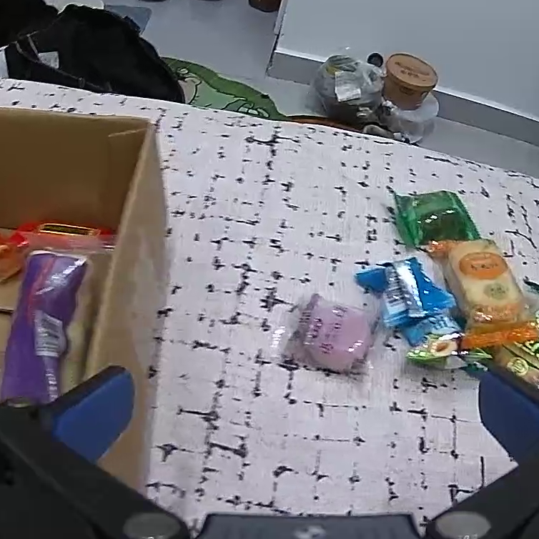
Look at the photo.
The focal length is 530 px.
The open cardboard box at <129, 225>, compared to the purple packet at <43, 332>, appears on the right side in the image.
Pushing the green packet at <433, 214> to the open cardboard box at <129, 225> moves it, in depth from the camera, closer
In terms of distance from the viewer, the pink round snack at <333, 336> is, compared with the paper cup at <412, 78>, closer.
